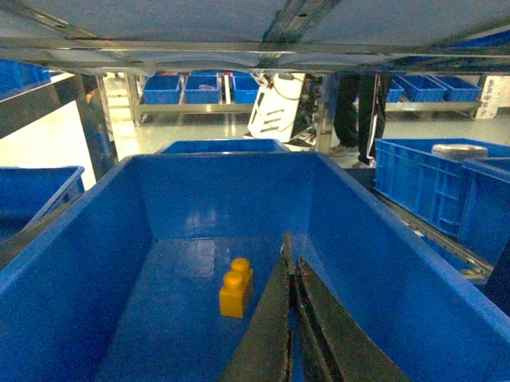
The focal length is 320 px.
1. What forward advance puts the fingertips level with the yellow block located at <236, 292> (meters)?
0.225
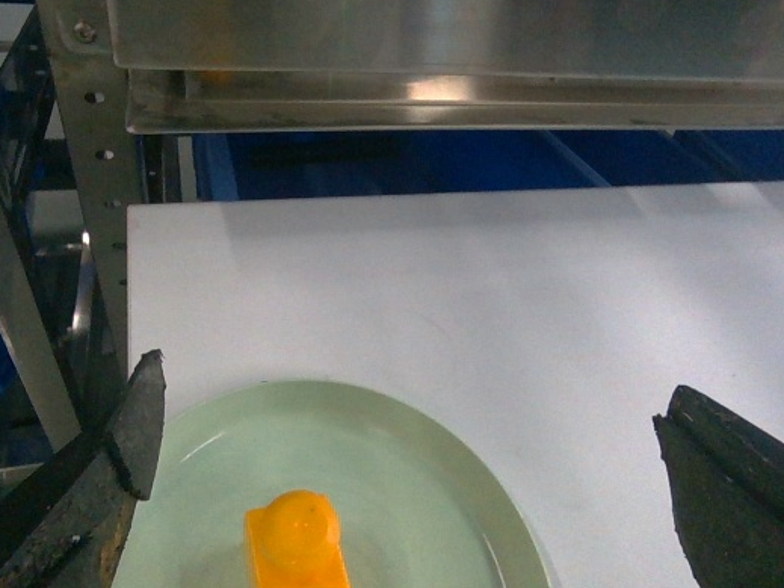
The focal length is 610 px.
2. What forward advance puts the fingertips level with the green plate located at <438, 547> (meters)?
0.089
